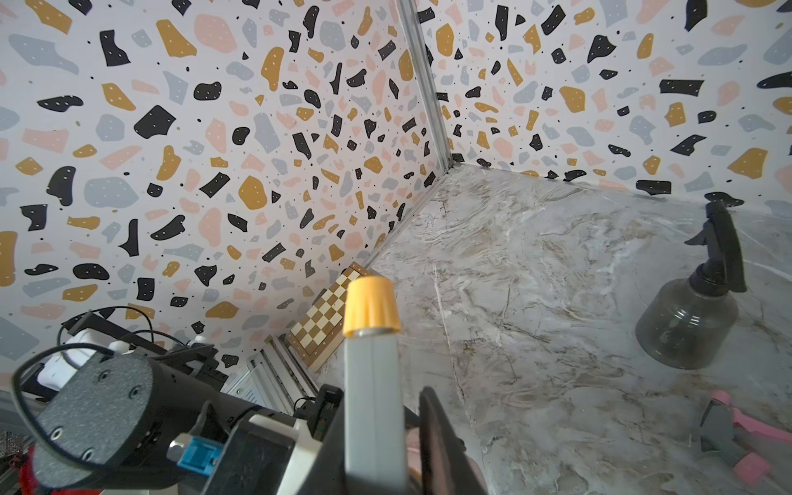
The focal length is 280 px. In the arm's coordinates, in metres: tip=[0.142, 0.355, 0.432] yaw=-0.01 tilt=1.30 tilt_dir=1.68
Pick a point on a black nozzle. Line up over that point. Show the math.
Black nozzle: pixel (719, 244)
Where the gripper would land: (392, 404)
Gap right in the image ≈ 0.279 m
Gap up in the image ≈ 0.183 m
Image right, in the arm's axes = (cos(yaw), sin(yaw)) = (cos(-0.01), sin(-0.01)) = (1.000, -0.010)
Image up, in the arm's axes = (-sin(yaw), cos(yaw)) = (0.010, 1.000)
Move = gap right × image right + gap up × image up = 0.279 × (1.000, -0.010) + 0.183 × (0.010, 1.000) = (0.281, 0.180) m
New position = tip + move = (0.142, 0.355) + (0.281, 0.180) = (0.423, 0.535) m
Distance to move = √(0.281² + 0.180²) = 0.334 m
Lined up already (within 0.02 m)? 0.334 ≥ 0.02, so no
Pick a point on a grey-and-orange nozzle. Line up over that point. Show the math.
Grey-and-orange nozzle: pixel (372, 386)
Where the gripper would land: (392, 404)
Gap right in the image ≈ 0.008 m (measured in the arm's xy plane; from this camera angle, the point appears left of the landing spot)
Gap up in the image ≈ -0.007 m (measured in the arm's xy plane; from this camera angle, the point appears above the landing spot)
Image right, in the arm's axes = (cos(yaw), sin(yaw)) = (cos(-0.01), sin(-0.01)) = (1.000, -0.010)
Image up, in the arm's axes = (-sin(yaw), cos(yaw)) = (0.010, 1.000)
Move = gap right × image right + gap up × image up = 0.008 × (1.000, -0.010) + (-0.007) × (0.010, 1.000) = (0.008, -0.007) m
New position = tip + move = (0.142, 0.355) + (0.008, -0.007) = (0.150, 0.348) m
Distance to move = √(0.008² + (-0.007)²) = 0.011 m
Lined up already (within 0.02 m)? 0.011 < 0.02, so yes
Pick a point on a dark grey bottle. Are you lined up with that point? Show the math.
Dark grey bottle: pixel (685, 321)
Where the gripper would land: (392, 404)
Gap right in the image ≈ 0.259 m
Gap up in the image ≈ 0.160 m
Image right, in the arm's axes = (cos(yaw), sin(yaw)) = (cos(-0.01), sin(-0.01)) = (1.000, -0.010)
Image up, in the arm's axes = (-sin(yaw), cos(yaw)) = (0.010, 1.000)
Move = gap right × image right + gap up × image up = 0.259 × (1.000, -0.010) + 0.160 × (0.010, 1.000) = (0.261, 0.157) m
New position = tip + move = (0.142, 0.355) + (0.261, 0.157) = (0.403, 0.512) m
Distance to move = √(0.261² + 0.157²) = 0.305 m
Lined up (within 0.02 m)? 0.305 ≥ 0.02, so no
